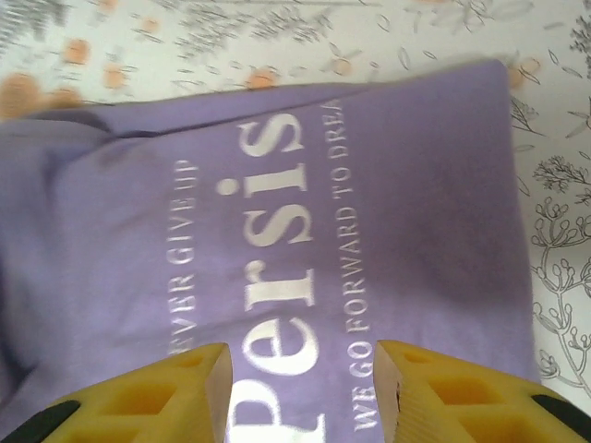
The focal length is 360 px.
To grab the t-shirt seen at [416, 185], do I steer left or right? right
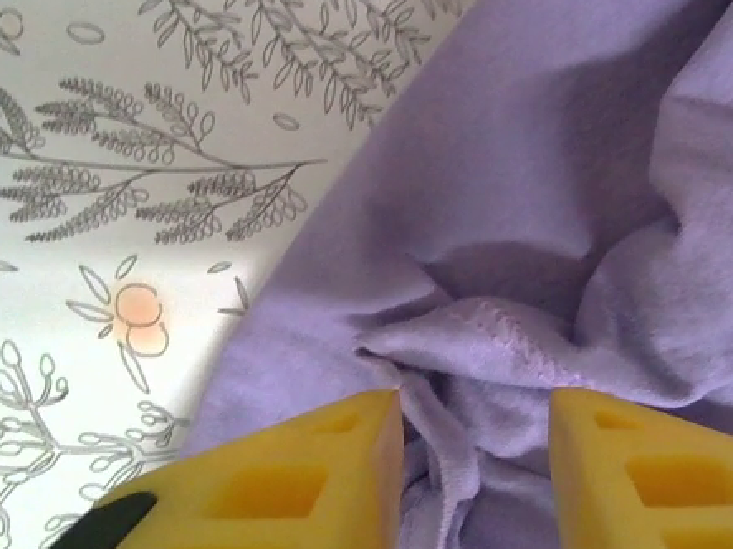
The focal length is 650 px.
To grab the flowered table cover seen at [111, 32], do I steer left or right? left
